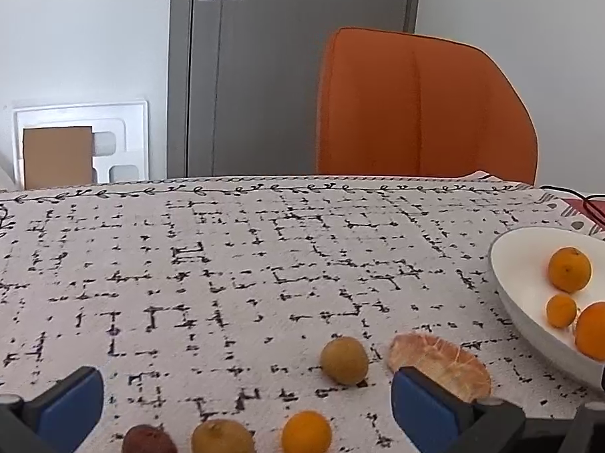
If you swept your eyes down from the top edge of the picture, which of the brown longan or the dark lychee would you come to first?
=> the brown longan
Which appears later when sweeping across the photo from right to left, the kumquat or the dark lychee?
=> the dark lychee
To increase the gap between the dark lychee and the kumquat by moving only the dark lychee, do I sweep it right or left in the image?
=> left
